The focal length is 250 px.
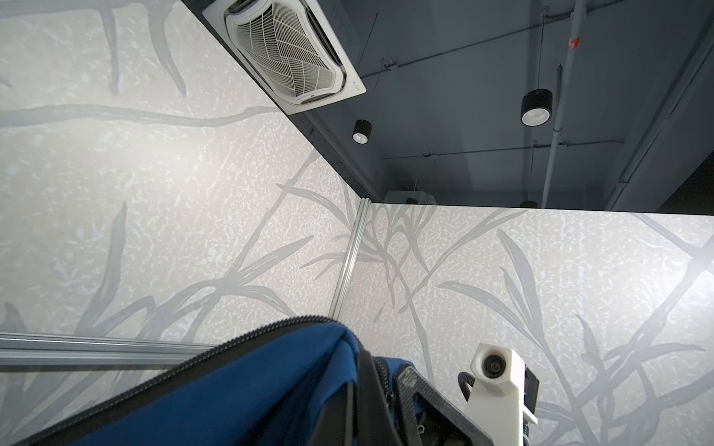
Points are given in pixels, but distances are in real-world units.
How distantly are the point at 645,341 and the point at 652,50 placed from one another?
272.0 centimetres

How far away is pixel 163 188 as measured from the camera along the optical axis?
460 mm

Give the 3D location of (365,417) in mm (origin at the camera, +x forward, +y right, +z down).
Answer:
(63, 2, 46)

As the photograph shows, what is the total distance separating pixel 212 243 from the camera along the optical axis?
540mm

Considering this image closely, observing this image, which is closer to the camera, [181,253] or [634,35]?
[181,253]

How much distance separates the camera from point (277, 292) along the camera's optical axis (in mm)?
695

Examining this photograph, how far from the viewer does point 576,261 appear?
62.9cm

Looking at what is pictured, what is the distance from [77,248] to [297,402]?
0.496 meters

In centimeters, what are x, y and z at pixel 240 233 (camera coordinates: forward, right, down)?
(59.2, -27.4, 2.5)

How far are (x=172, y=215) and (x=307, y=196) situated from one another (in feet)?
1.168

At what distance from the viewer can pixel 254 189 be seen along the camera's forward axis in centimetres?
61.5

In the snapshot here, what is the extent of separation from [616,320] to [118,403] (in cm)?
82.6

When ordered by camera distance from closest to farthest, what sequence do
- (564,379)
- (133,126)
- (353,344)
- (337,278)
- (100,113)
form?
1. (353,344)
2. (100,113)
3. (133,126)
4. (564,379)
5. (337,278)

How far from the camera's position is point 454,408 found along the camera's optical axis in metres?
0.162

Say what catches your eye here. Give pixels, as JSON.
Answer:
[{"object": "blue fabric", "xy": [251, 385]}]

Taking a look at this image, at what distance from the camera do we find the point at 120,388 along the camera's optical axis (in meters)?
0.428

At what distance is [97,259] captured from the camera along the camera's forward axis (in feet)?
1.291

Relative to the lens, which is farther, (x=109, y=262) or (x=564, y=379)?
(x=564, y=379)
